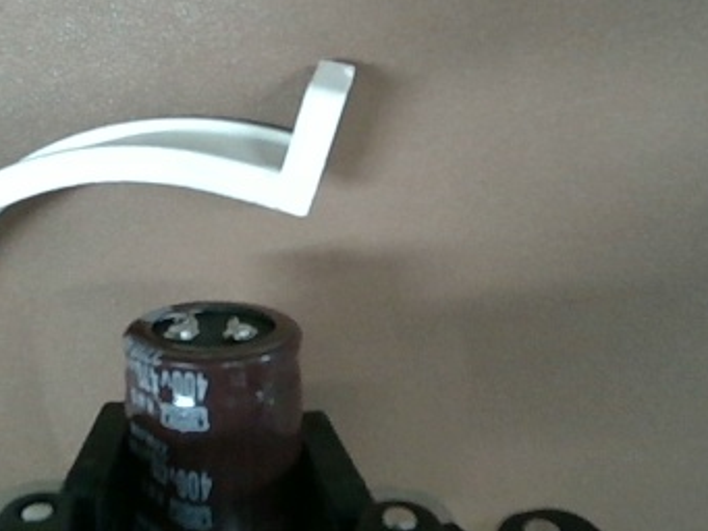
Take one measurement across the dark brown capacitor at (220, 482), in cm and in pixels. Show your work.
Actual size: about 2.5 cm
Opposite edges: (138, 482), (289, 482)
Size in the image = 289 - 138 = 151 px
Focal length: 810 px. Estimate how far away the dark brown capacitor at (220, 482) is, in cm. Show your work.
Distance from the camera = focal length * actual size / size in the image = 810 * 2.5 / 151 = 13.4 cm
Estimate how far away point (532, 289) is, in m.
0.173
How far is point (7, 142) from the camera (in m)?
0.187
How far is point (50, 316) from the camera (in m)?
0.196
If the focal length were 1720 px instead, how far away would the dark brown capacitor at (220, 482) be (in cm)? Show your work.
Distance from the camera = focal length * actual size / size in the image = 1720 * 2.5 / 151 = 28.5 cm
